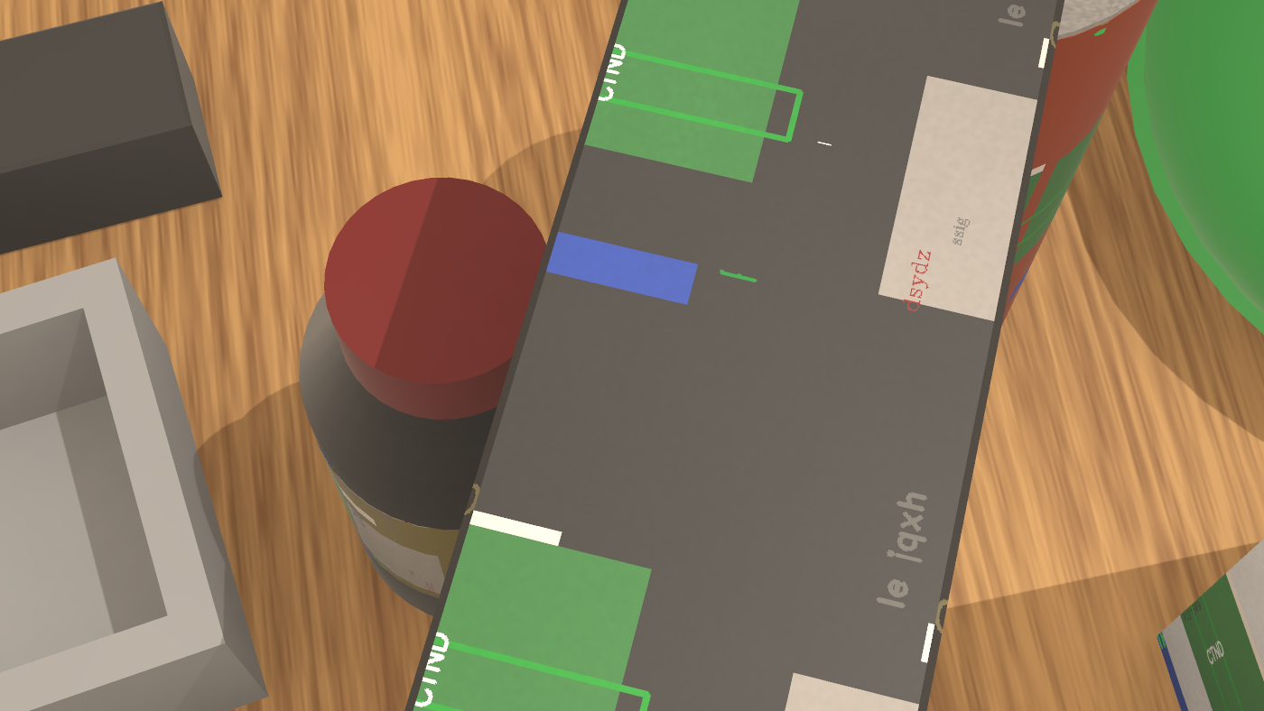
Measured from the camera, pixel <934, 585> is 15.3 cm away.
Pixel <40, 165> sits 32.3 cm from the camera.
From where the picture was taken, pixel <277, 83> is about 36.1 cm away.
The camera sees pixel <698, 663> at a depth of 15.1 cm.
